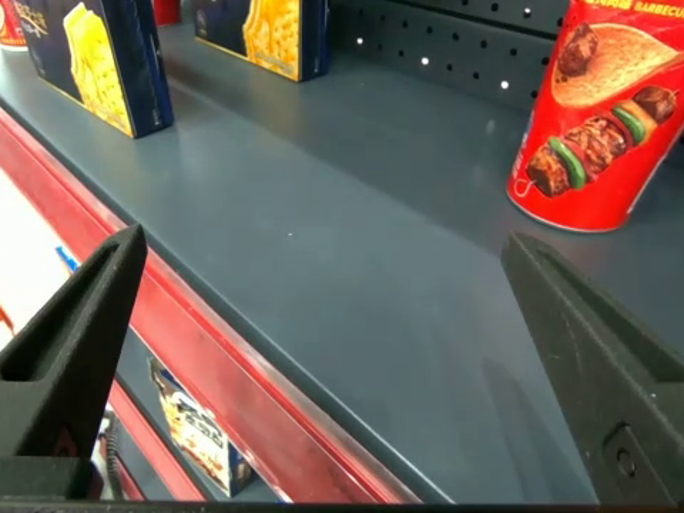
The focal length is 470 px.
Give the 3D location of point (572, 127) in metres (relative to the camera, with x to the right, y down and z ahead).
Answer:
(0.108, -0.061, 0.229)

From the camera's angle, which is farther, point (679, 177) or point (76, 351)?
point (679, 177)

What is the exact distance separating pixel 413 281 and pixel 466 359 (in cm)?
4.5

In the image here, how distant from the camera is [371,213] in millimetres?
259

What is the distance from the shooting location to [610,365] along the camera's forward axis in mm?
86

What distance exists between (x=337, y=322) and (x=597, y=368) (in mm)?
119

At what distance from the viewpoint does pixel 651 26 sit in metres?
0.195

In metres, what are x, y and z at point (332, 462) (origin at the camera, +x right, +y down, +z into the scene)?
(-0.003, 0.069, 0.155)

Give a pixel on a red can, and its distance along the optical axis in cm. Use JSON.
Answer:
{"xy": [612, 116], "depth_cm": 22.0}

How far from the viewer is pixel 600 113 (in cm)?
22.1

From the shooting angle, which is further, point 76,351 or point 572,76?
point 572,76

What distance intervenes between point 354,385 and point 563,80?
0.171m

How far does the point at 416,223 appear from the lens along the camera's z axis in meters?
0.255

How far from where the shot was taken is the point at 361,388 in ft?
0.573

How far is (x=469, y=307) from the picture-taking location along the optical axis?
213 millimetres

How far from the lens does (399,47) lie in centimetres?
41.7

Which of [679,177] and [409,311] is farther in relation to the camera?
[679,177]

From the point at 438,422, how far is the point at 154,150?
0.244m
